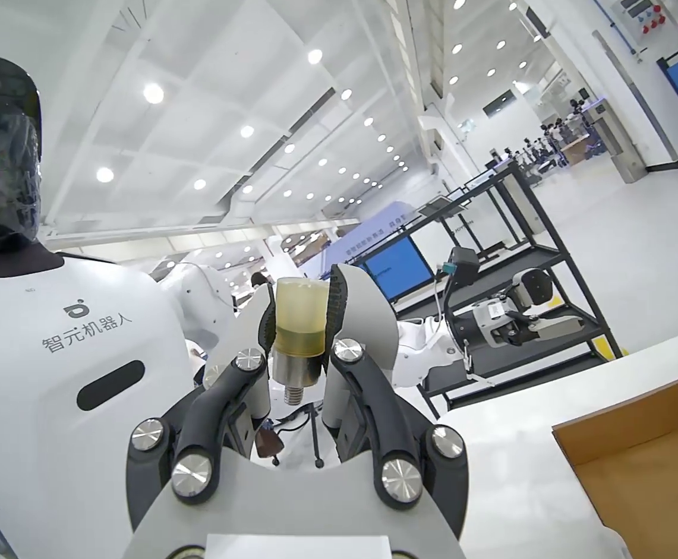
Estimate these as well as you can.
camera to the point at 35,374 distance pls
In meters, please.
0.202 m.
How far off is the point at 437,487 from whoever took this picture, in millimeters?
I'd estimate 64 mm.
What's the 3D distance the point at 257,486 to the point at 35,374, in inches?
About 10.7 in, straight-line.
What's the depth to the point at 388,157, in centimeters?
About 559.2 cm from the camera.
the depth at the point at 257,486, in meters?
About 0.057 m from the camera.
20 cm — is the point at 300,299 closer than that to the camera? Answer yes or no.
Yes
